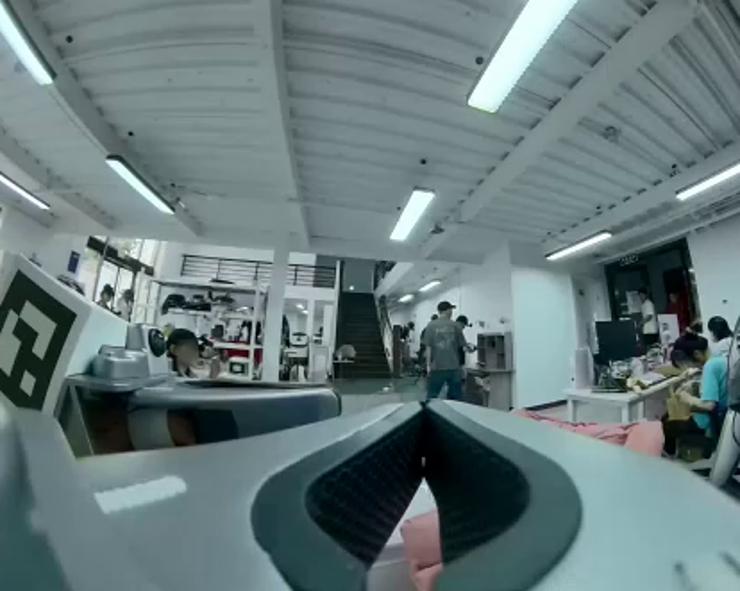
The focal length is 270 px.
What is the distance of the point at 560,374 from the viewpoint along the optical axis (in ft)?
11.994

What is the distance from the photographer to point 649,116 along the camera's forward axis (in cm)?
117.5

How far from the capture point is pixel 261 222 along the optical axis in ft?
12.552

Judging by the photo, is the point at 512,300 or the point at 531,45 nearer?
the point at 531,45

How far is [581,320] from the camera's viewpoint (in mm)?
3838

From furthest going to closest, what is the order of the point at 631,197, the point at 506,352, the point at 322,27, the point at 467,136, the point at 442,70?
the point at 506,352 → the point at 631,197 → the point at 467,136 → the point at 442,70 → the point at 322,27

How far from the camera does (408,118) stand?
6.132 feet

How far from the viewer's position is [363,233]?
4.192 m

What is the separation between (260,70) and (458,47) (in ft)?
4.414

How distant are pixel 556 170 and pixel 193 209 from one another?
4.580 metres

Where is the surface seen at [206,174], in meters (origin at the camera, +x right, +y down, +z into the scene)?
(-1.895, -1.303, 2.734)

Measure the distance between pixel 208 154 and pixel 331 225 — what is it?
1.959 meters

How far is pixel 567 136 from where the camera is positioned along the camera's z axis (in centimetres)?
170.1

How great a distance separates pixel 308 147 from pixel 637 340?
11.759ft

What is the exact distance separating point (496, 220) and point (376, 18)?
3013 mm

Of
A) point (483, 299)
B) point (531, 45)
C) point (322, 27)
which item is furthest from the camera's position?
point (483, 299)

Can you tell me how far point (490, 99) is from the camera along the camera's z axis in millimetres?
1197

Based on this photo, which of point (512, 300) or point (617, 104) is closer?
point (617, 104)

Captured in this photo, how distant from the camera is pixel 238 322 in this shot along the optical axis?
4079mm

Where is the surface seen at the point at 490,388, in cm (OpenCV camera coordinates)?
(178.9, 146.9, 376.2)

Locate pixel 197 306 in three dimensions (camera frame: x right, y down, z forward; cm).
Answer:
(-262.3, 19.9, 391.5)

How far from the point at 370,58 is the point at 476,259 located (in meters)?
3.827

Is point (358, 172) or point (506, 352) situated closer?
point (358, 172)
